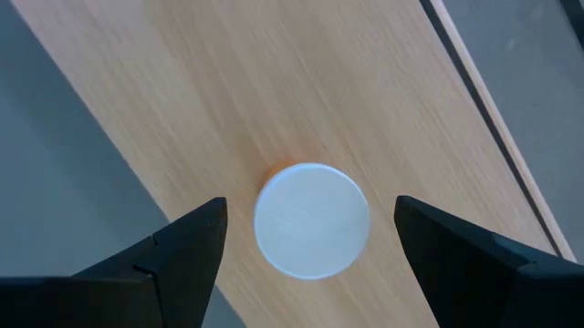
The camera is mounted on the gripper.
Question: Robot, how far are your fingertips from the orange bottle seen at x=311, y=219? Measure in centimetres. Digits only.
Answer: 0.4

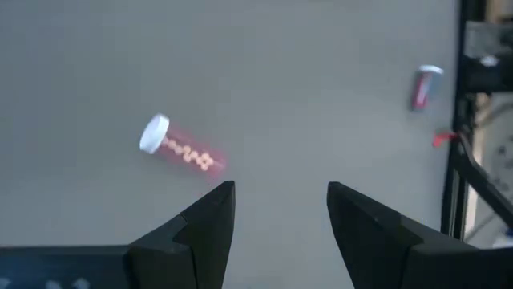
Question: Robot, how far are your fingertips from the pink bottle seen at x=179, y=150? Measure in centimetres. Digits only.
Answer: 12.1

